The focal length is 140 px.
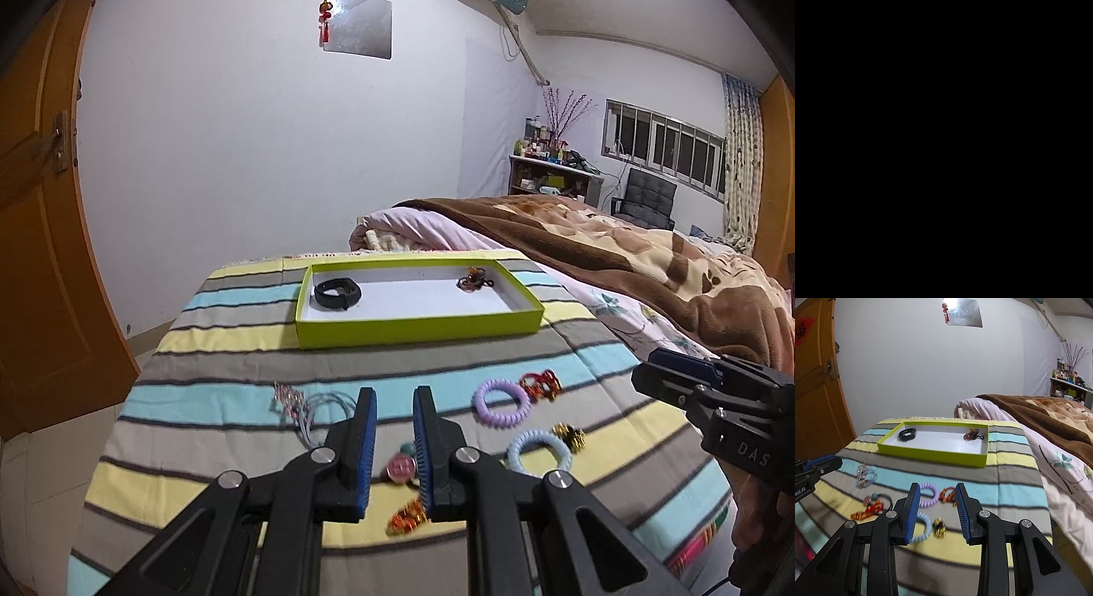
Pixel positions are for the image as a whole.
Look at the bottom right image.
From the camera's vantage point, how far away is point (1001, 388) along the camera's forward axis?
1489mm

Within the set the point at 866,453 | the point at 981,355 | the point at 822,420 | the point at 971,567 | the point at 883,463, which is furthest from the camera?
the point at 981,355

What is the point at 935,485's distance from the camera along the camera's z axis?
0.250 m

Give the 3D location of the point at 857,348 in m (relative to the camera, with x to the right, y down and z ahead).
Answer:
(-0.787, -0.947, 0.892)

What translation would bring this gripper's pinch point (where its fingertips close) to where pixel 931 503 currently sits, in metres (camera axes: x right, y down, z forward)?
(-0.014, 0.051, 0.089)

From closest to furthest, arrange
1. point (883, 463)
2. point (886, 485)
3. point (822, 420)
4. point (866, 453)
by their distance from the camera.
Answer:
point (886, 485), point (883, 463), point (866, 453), point (822, 420)

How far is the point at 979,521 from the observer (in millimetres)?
74

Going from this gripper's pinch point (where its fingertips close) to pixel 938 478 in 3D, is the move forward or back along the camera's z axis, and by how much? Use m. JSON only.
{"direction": "forward", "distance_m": 0.144}

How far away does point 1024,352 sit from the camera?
1298mm

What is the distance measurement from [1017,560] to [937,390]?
1438mm

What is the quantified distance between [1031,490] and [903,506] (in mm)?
233

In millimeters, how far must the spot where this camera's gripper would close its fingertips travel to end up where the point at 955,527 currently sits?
96

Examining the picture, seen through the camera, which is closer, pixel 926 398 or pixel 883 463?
pixel 883 463

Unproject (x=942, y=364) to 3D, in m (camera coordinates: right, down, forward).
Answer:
(-0.001, -0.816, 1.212)

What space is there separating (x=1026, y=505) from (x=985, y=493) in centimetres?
7.9

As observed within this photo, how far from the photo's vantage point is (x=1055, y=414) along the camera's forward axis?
1.879 feet

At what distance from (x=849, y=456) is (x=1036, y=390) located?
88.77 inches

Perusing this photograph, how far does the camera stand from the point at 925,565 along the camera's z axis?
5.17 inches

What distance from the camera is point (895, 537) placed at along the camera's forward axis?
6.1 centimetres

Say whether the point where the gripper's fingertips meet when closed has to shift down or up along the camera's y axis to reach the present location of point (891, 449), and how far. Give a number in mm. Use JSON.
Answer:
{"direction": "up", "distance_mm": 36}

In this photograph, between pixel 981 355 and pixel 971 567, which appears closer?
pixel 971 567

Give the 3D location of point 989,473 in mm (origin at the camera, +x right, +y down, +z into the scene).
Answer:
(91, 52, 270)

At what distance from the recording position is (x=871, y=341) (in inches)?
35.54

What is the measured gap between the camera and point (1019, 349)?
1.270 metres

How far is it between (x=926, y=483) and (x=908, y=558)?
0.463 ft

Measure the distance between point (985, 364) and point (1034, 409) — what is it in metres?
0.977

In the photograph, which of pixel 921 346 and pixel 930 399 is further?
pixel 930 399
